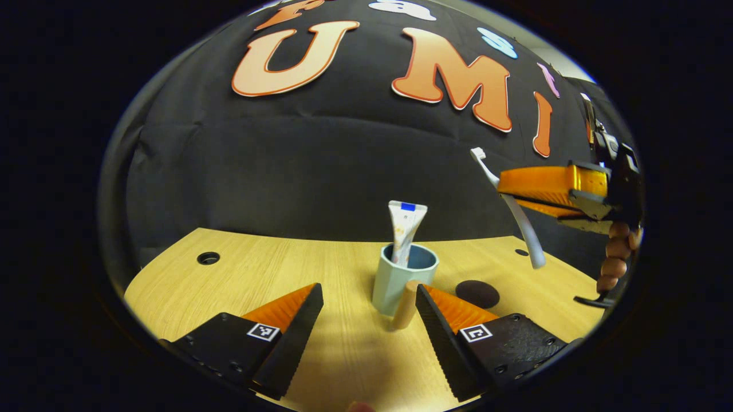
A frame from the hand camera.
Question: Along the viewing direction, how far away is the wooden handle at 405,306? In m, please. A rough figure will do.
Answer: 0.17

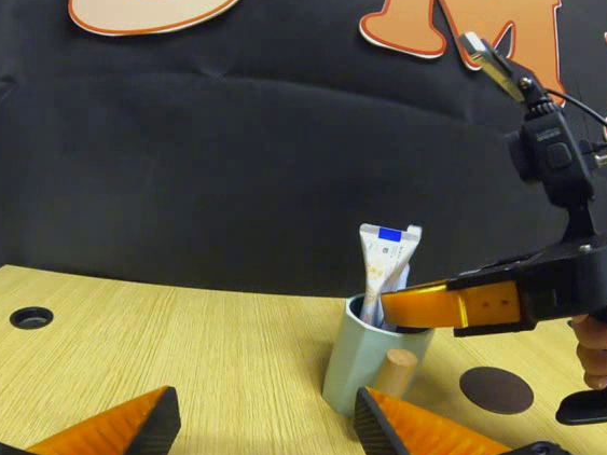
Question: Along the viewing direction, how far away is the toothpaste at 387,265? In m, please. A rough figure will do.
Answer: 0.27

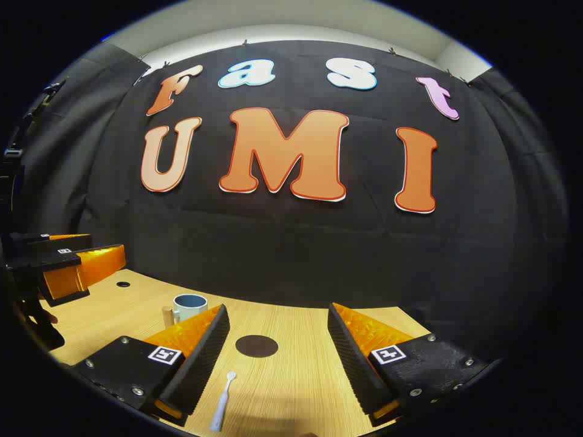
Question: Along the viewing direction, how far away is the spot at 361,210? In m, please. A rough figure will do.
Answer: 0.51

